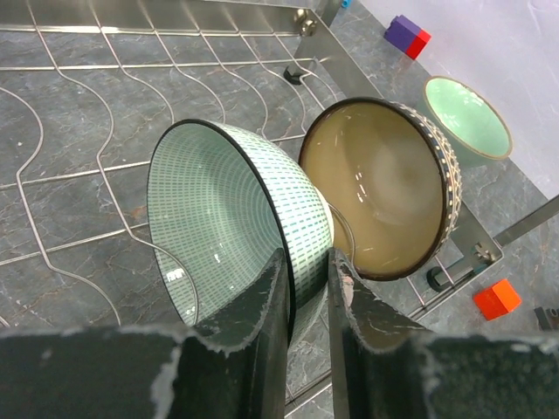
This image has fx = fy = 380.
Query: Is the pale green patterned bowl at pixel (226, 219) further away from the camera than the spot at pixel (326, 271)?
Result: yes
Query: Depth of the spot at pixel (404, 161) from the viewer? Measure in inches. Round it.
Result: ~9 in
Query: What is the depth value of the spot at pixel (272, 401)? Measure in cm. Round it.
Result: ~7 cm
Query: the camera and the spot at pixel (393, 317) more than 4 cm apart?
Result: yes
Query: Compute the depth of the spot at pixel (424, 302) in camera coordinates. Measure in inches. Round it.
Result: ~12 in
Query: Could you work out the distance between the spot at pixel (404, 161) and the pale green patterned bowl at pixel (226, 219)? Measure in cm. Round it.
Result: ~11 cm
